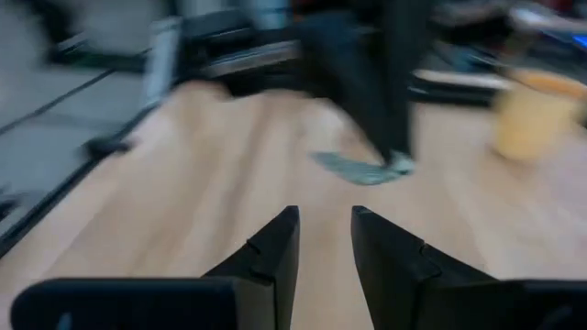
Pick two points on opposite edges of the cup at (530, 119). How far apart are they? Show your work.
Actual size: about 12.5 cm
Edge pixels: (511, 159), (553, 74)
Size in the image = sqrt((553 - 511)^2 + (159 - 74)^2) = 95 px
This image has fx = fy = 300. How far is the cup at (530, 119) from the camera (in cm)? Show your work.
Depth = focal length * actual size / size in the image = 300 * 12.5 / 95 = 39.5 cm
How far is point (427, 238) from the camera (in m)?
0.293
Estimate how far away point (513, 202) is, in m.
0.345
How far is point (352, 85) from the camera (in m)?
0.142
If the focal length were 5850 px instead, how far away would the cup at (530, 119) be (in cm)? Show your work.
Depth = focal length * actual size / size in the image = 5850 * 12.5 / 95 = 769.7 cm
